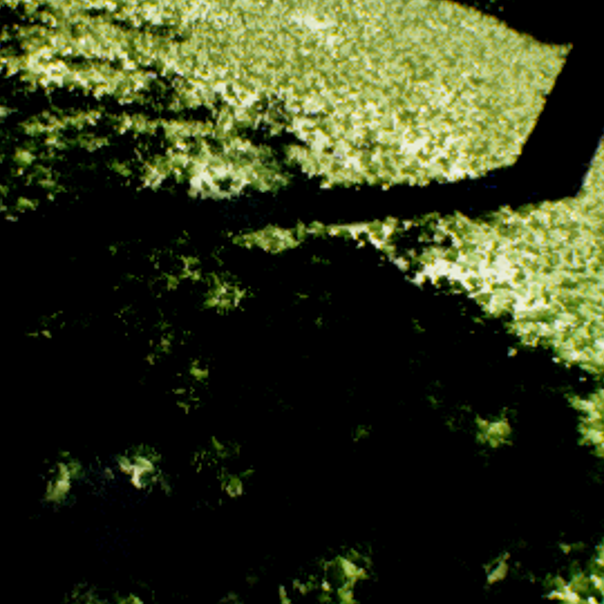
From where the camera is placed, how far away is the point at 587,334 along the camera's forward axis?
6547mm

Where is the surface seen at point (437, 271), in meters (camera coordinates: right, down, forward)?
(1.11, -0.25, 6.45)

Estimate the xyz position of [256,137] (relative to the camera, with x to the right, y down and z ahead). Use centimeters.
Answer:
(-52, -167, 735)

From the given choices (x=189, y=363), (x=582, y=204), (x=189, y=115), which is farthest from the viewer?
(x=582, y=204)

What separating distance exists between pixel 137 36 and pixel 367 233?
4892mm

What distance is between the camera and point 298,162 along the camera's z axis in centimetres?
726

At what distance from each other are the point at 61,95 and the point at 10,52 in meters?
1.10

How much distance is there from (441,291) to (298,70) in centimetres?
545

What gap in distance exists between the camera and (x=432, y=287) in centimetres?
606

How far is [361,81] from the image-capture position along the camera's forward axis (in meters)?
11.0

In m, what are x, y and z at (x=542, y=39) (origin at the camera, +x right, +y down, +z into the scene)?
(5.75, -6.48, 19.06)

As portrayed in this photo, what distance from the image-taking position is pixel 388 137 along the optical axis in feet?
29.7

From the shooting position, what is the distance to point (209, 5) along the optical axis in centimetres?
1186

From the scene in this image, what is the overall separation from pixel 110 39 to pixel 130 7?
6.03 ft

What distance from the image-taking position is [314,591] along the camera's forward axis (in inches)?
123

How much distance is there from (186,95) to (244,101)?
2.79 ft

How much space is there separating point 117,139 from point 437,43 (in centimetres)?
1018

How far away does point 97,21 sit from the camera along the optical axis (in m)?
9.33

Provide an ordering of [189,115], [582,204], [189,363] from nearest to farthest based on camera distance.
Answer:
[189,363] → [189,115] → [582,204]

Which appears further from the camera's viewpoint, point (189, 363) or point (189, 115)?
point (189, 115)

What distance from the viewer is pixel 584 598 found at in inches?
149
